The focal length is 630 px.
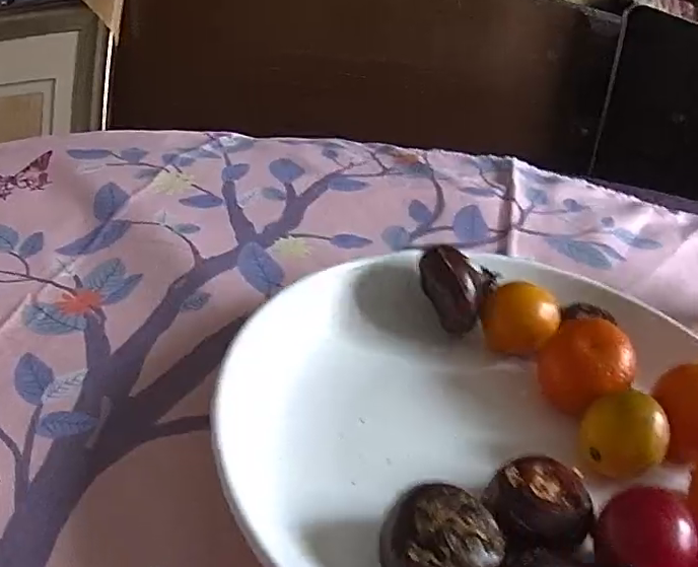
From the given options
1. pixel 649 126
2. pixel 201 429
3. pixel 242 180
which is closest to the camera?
pixel 201 429

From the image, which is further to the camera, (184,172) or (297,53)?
(297,53)

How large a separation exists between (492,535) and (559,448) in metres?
0.086

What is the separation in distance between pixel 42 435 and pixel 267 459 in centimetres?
10.3

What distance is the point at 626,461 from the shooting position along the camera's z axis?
0.222 m

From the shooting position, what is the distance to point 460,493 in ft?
0.625

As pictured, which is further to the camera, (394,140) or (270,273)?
(394,140)

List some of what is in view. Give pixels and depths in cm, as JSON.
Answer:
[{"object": "white plate", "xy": [360, 381], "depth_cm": 27.3}]

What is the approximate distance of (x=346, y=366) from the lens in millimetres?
276

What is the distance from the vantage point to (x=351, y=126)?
43.12 inches

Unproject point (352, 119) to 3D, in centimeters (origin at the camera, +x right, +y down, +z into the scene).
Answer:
(0.3, -29.5, 109.1)

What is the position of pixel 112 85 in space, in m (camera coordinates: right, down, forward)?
(-0.422, -0.372, 1.036)

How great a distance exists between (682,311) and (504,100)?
30.38 inches

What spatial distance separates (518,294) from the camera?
0.294 meters

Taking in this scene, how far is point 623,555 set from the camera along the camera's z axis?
0.173 metres

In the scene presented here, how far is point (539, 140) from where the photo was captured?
43.24 inches

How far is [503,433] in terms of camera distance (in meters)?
0.258

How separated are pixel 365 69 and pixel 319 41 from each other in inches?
3.76
